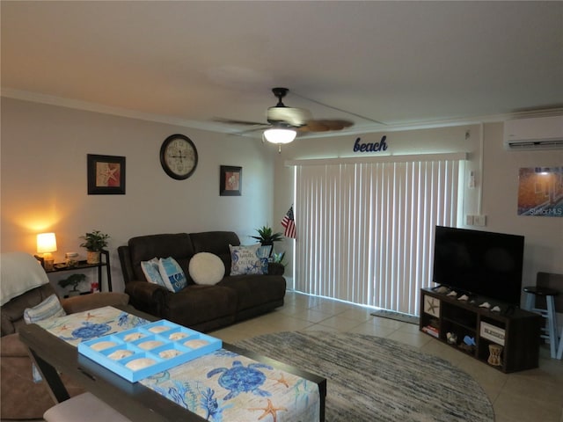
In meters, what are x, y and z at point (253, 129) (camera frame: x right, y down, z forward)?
(-0.37, -1.10, 5.21)

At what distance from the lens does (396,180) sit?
16.7ft

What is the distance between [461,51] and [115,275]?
13.7ft

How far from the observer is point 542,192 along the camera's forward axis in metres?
4.09

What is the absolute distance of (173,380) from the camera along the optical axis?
1482 mm

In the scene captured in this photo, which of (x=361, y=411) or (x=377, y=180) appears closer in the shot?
(x=361, y=411)

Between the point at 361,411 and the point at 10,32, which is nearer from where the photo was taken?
the point at 10,32

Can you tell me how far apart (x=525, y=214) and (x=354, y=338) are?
230cm

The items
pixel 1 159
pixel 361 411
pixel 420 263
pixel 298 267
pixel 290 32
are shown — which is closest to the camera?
pixel 290 32

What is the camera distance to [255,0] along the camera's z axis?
184cm

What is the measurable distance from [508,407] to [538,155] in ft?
8.55

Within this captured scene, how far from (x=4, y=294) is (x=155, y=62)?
197 cm

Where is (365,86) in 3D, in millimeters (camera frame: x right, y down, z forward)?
(718, -1064, 3301)

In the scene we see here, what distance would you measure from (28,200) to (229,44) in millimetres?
2781

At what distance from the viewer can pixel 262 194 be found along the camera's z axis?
6.38m

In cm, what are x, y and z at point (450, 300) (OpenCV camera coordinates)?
(179, 95, 409)

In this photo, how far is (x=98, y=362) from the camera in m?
1.60

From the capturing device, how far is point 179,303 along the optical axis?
394cm

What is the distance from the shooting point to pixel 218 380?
1.50 meters

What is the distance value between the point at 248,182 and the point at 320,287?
1986mm

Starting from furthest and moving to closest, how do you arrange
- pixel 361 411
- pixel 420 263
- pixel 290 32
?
pixel 420 263 → pixel 361 411 → pixel 290 32

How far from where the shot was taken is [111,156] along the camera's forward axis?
4453 millimetres

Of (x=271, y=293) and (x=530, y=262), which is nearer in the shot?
(x=530, y=262)
